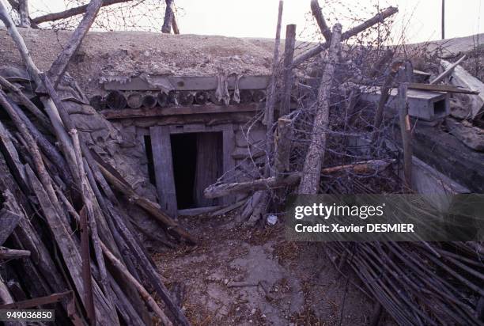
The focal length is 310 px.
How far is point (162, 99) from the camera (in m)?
4.770
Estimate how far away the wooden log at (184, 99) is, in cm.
486.3
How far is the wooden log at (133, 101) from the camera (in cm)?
469.1
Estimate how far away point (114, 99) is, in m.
4.648
